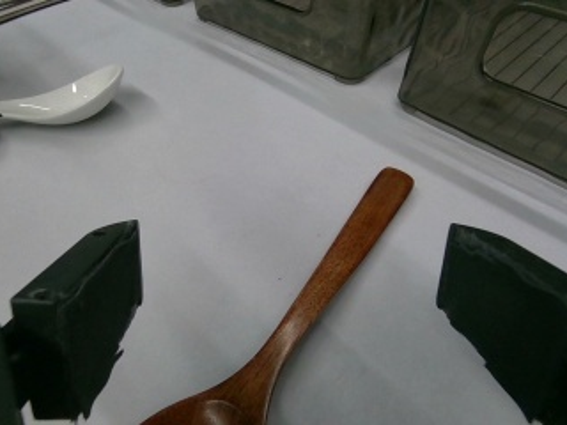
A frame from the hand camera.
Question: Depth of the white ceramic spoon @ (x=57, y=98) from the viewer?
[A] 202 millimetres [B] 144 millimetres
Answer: A

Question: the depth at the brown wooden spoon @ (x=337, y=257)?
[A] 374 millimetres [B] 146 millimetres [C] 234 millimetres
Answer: B

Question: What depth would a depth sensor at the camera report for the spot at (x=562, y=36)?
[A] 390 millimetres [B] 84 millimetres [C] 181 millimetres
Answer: C

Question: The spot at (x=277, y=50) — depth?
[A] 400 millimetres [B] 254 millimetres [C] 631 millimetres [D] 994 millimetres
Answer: B

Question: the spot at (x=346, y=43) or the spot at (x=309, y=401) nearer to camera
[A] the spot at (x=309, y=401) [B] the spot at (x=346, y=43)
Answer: A

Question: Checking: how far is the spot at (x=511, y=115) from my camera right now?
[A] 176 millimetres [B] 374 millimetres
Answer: A

